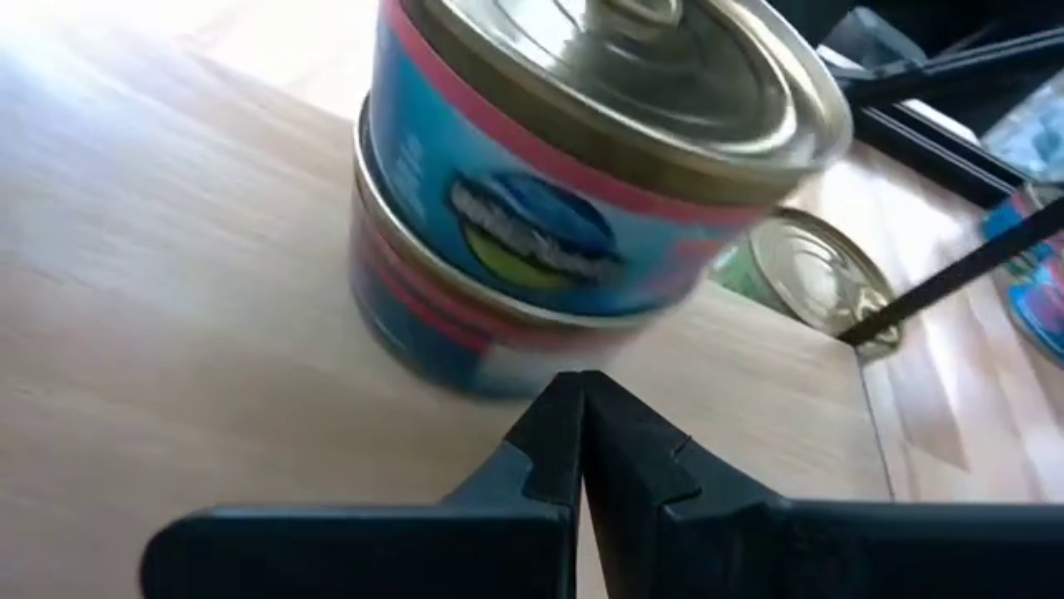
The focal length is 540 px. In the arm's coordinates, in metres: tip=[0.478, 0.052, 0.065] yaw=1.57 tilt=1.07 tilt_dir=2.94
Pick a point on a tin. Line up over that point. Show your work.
Tin: at (795, 265)
Spot straight below the gripper: (485, 511)
Error right in the picture ≈ 0.135 m
Error up in the picture ≈ 0.120 m
Picture right, in the arm's axes = (cos(yaw), sin(yaw)) = (cos(1.57), sin(1.57)) = (0.001, 1.000)
Picture up, in the arm's axes = (-sin(yaw), cos(yaw)) = (-1.000, 0.001)
Move = error right × picture right + error up × picture up = 0.135 × (0.001, 1.000) + 0.120 × (-1.000, 0.001) = (-0.120, 0.135) m
Target = tip + move = (0.478, 0.052) + (-0.120, 0.135) = (0.358, 0.187) m
Length of the move = √((-0.120)² + 0.135²) = 0.181 m
Lined up to begin with (within 0.02 m)? 0.181 ≥ 0.02, so no
